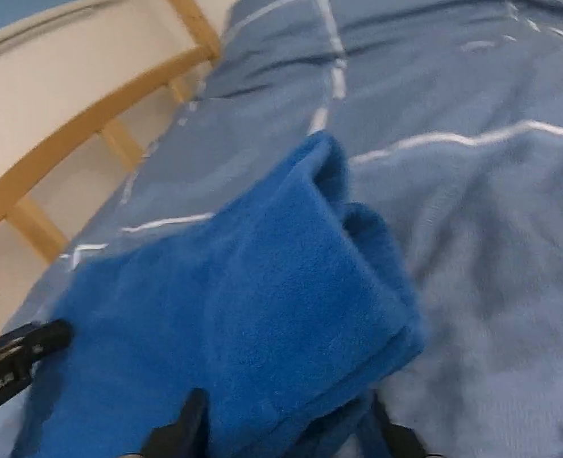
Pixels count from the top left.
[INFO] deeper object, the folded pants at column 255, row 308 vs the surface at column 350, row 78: The surface at column 350, row 78
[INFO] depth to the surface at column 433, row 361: 123 millimetres
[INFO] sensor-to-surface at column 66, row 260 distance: 422 millimetres
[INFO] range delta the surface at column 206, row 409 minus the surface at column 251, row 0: -467 millimetres
